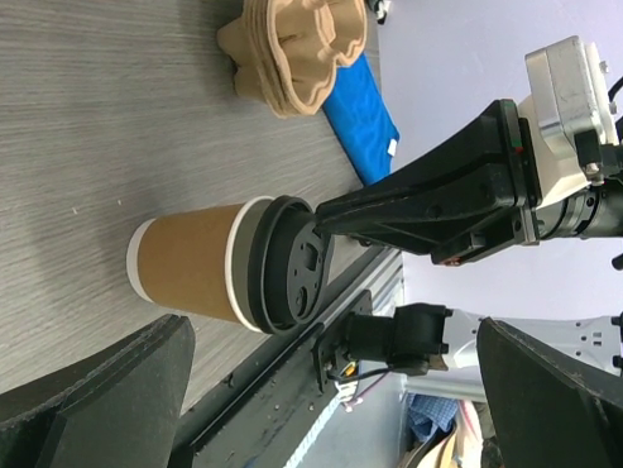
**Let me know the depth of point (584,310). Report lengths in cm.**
82.2 centimeters

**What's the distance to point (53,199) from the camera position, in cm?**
29.2 centimeters

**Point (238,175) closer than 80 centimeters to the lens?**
Yes

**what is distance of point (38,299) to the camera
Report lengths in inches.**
11.1 inches

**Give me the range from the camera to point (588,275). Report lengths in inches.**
31.8 inches

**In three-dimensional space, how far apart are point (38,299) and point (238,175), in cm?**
21.6 centimeters

